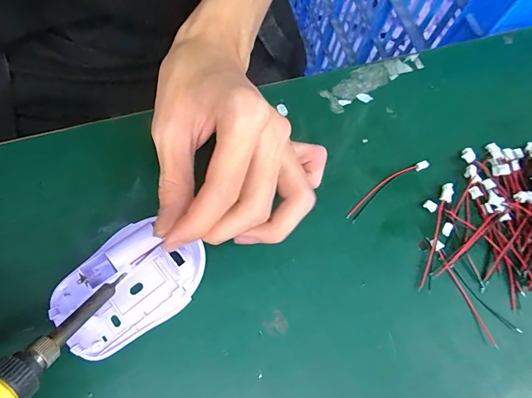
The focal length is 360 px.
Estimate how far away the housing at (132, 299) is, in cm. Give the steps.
Opposite edges: (66, 342), (205, 251)
Physical size: about 10.0 cm
Size in pixels = sqrt((205 - 66)^2 + (342 - 251)^2) = 166 px
Distance from the camera = focal length * physical size / size in pixels = 360 * 10.0 / 166 = 21.7 cm
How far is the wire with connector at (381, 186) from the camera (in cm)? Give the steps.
Opposite edges: (346, 218), (424, 160)
Physical size: about 6.6 cm
Size in pixels = sqrt((424 - 346)^2 + (218 - 160)^2) = 97 px
Distance from the camera = focal length * physical size / size in pixels = 360 * 6.6 / 97 = 24.5 cm
